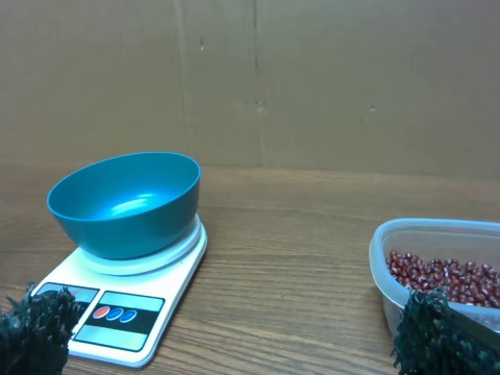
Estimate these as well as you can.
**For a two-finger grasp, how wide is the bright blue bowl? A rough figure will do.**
14 centimetres

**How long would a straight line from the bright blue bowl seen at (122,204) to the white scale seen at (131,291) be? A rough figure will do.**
15 centimetres

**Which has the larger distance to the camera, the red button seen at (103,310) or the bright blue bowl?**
The bright blue bowl

